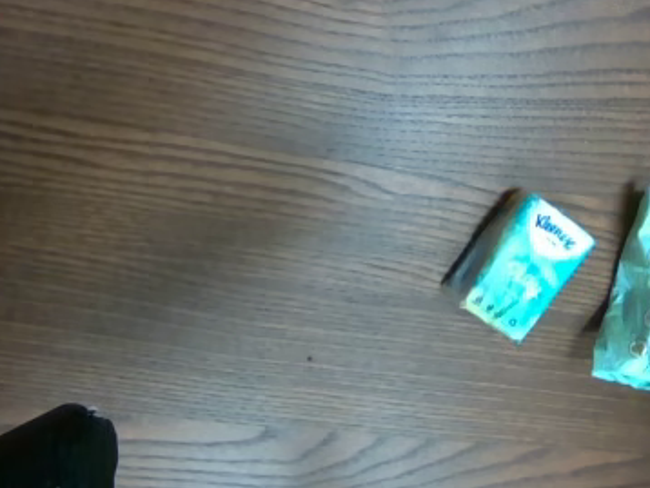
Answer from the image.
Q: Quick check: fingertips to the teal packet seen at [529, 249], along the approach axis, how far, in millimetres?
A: Close to 214 millimetres.
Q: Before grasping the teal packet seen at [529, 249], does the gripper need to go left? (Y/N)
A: N
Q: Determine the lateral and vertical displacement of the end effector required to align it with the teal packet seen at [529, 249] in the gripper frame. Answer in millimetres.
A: You'd move 80 millimetres to the right and 83 millimetres down.
